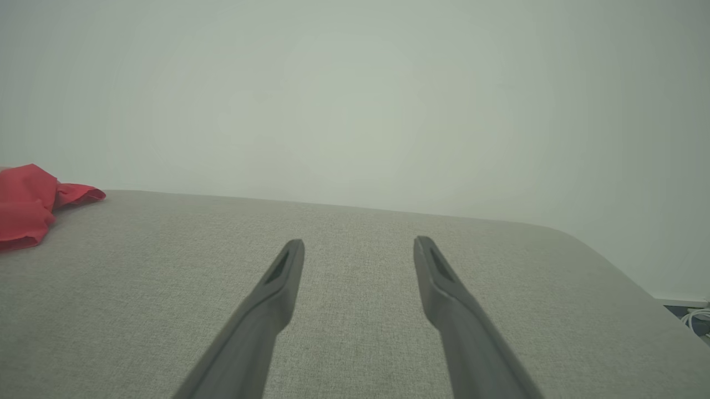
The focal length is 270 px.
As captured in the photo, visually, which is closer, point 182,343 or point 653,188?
point 182,343

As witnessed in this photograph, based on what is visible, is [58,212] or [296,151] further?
[296,151]

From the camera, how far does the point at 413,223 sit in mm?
465

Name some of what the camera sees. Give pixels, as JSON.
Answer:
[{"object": "white cable", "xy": [690, 316]}]

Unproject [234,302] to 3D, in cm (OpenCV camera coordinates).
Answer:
(-12.5, 8.6, 28.0)

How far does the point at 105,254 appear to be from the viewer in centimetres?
33.6

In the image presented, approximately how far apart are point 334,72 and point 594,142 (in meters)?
0.59

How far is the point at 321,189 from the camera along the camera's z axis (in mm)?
712

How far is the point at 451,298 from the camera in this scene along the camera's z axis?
0.253ft

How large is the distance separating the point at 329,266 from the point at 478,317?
28.0cm

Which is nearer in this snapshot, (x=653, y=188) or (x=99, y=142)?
(x=653, y=188)

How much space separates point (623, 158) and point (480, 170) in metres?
0.31

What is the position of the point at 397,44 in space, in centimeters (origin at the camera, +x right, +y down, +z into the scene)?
(8.6, -36.4, 56.3)

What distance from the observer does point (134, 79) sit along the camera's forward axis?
0.65 metres

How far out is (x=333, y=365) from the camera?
231 mm

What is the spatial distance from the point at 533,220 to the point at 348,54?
1.926ft

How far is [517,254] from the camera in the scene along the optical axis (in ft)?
1.32

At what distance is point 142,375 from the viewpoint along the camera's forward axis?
212 millimetres
